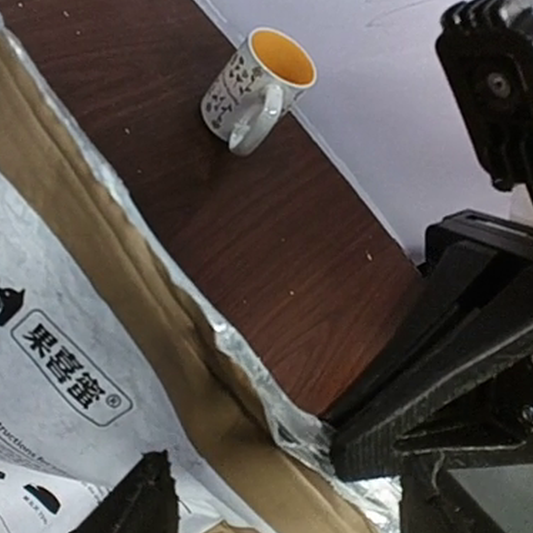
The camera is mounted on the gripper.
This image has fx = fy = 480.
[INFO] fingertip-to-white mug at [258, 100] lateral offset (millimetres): left 32
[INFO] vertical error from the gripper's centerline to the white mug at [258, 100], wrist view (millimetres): up 9
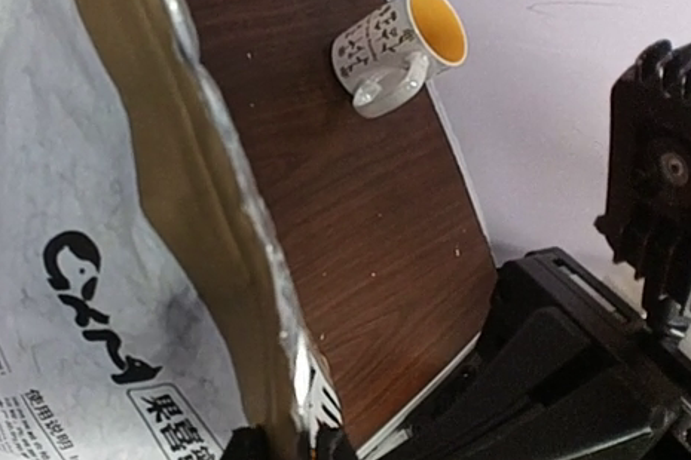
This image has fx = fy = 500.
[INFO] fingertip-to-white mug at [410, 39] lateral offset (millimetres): right 109
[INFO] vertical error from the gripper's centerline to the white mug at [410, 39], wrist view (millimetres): up 36
